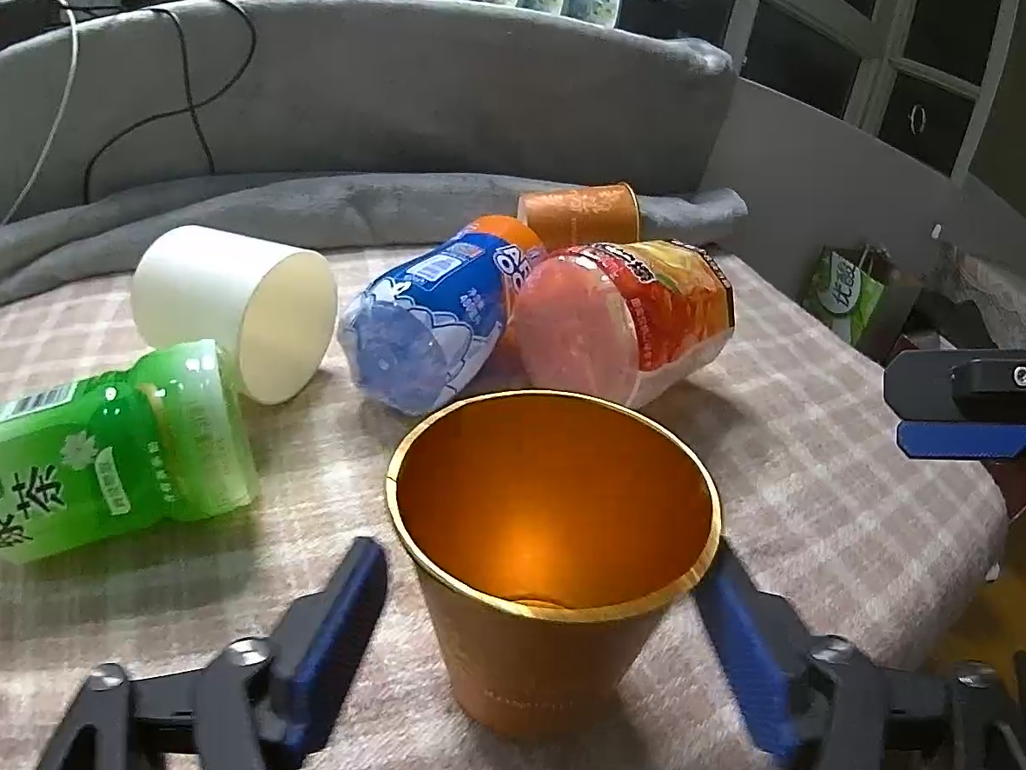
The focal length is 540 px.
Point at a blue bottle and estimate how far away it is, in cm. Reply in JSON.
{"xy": [429, 322], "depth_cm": 21.4}
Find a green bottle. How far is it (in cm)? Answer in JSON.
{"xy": [108, 449], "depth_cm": 13.1}
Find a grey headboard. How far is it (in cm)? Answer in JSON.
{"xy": [376, 86], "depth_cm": 34.6}
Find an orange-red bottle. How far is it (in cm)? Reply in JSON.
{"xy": [630, 317], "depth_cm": 21.8}
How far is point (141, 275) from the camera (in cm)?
20.4
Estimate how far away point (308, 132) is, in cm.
34.6
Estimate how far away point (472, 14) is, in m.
0.337
